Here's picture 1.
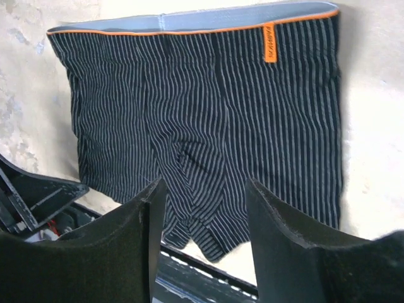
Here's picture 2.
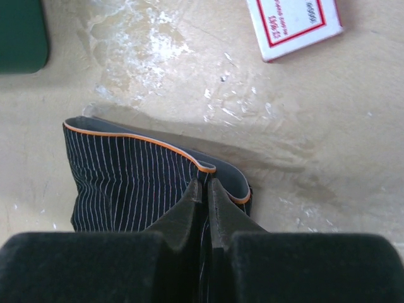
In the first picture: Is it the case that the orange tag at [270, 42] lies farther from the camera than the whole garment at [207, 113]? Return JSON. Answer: {"answer": false}
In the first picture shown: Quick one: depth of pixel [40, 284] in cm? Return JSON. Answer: {"answer_cm": 4.4}
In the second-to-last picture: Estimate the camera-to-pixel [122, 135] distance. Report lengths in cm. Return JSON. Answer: {"answer_cm": 34.3}
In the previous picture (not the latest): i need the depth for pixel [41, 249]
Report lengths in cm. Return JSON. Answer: {"answer_cm": 4.3}
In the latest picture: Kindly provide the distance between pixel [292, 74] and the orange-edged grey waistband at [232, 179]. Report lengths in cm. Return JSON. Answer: {"answer_cm": 6.8}
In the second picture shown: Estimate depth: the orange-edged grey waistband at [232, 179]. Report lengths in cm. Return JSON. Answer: {"answer_cm": 16.4}
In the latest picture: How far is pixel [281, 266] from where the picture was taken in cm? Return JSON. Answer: {"answer_cm": 3.2}
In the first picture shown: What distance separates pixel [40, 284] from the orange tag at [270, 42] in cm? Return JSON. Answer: {"answer_cm": 21.5}
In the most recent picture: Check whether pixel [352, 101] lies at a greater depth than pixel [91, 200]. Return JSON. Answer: {"answer": false}
